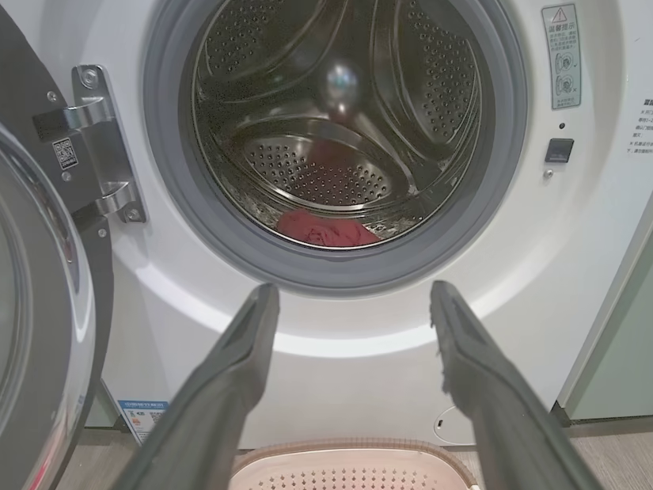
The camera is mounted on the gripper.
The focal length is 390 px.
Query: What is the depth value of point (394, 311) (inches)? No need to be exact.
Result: 18in
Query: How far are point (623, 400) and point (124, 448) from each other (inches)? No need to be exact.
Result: 30in
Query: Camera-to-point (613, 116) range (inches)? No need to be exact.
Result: 12in
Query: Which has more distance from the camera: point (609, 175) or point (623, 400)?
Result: Point (623, 400)
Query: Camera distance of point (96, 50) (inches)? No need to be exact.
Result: 13in
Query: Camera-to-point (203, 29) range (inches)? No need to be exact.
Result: 12in
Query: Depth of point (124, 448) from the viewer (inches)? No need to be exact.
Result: 25in
